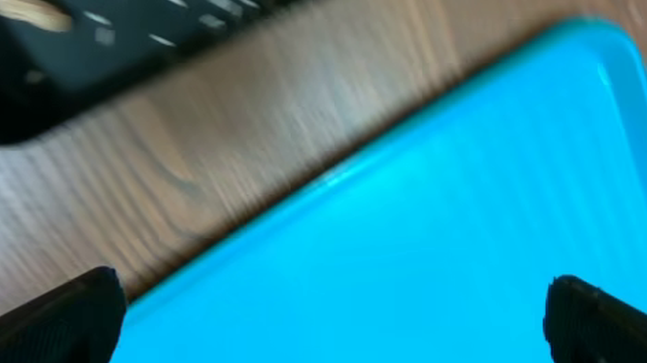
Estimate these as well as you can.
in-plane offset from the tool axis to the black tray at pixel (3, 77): left by 14.5 cm and up by 1.0 cm
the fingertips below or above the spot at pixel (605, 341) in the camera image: above
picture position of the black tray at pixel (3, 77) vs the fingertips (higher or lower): higher
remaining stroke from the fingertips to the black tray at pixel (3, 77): 11.3 cm
